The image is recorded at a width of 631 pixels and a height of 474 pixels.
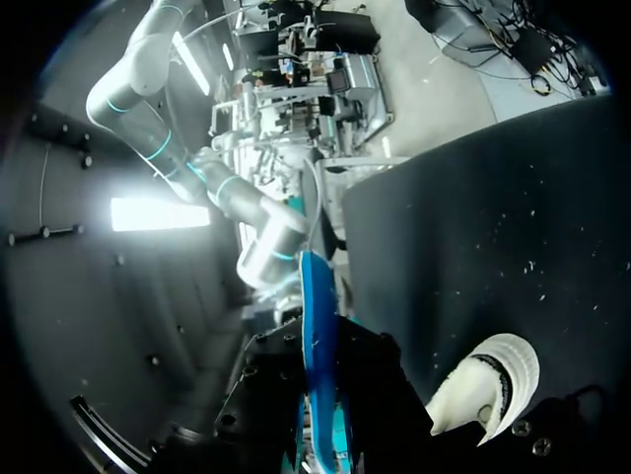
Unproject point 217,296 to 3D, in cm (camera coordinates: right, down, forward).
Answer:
(-246.8, 127.8, 439.2)

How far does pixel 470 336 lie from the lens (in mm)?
155

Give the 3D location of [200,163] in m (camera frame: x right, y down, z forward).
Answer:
(-0.330, -0.216, 0.471)

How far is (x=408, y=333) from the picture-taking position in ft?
0.967

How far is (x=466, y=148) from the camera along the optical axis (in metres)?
0.138

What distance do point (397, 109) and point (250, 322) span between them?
2107 millimetres

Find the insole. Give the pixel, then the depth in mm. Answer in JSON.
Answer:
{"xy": [314, 366], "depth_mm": 72}

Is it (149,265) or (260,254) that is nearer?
(260,254)

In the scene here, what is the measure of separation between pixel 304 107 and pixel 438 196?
3.940m

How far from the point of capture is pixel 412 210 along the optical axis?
0.255 metres

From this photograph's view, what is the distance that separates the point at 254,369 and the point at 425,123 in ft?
4.687

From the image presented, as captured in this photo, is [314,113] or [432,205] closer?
[432,205]

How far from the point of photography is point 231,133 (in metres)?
1.121

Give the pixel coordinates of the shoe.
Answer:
(490, 388)

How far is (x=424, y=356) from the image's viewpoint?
0.244 metres

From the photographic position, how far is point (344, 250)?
1291 millimetres

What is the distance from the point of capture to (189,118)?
10.214 ft

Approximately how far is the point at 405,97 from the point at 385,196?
53.02 inches

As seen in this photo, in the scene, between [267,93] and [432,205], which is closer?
[432,205]
